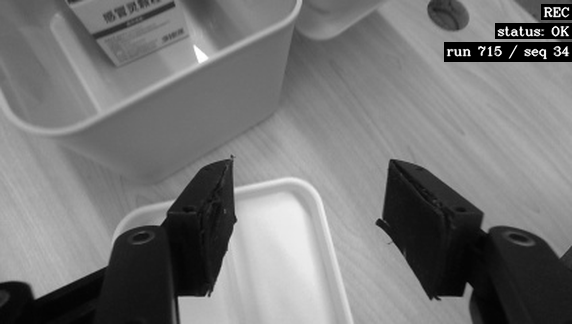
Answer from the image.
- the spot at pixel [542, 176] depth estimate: 11 in
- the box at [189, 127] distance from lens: 8 in
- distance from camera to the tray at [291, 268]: 10 in
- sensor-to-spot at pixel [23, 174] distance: 10 in
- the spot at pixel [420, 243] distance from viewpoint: 3 in
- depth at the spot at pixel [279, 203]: 10 in
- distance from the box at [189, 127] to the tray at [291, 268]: 5 in
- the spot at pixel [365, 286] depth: 10 in
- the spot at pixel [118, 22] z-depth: 10 in
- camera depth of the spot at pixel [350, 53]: 12 in
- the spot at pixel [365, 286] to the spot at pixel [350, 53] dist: 9 in
